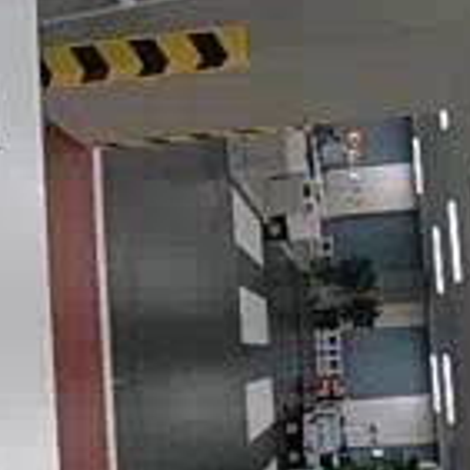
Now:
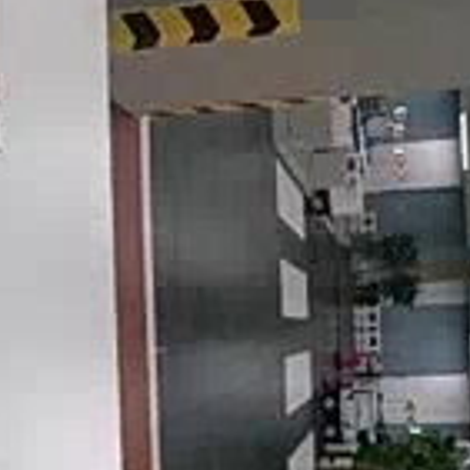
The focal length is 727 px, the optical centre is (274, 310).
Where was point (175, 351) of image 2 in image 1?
[134, 381]
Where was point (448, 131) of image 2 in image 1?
[402, 156]
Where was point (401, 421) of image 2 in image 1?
[364, 444]
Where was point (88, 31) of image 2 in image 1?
[19, 75]
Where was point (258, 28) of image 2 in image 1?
[206, 61]
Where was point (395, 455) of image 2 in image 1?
out of view
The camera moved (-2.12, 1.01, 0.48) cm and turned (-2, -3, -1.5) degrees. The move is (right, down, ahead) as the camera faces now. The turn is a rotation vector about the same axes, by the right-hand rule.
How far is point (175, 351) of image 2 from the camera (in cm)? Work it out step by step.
Match in image 1: (134, 381)
Lens distortion: small
With the camera's turn undone = (134, 381) rotated by (2, 3, 1.5) degrees = (172, 352)
Parallax in x = 172 − 175 = -3 px, too small to triangulate
Depth by eye ≈ 353.1 cm
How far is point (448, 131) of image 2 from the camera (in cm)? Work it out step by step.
Match in image 1: (402, 156)
Lens distortion: small
With the camera's turn undone = (402, 156) rotated by (2, 3, 1.5) degrees = (447, 131)
Parallax in x = 447 − 448 = -1 px, too small to triangulate
Depth by eye ≈ 1139.6 cm
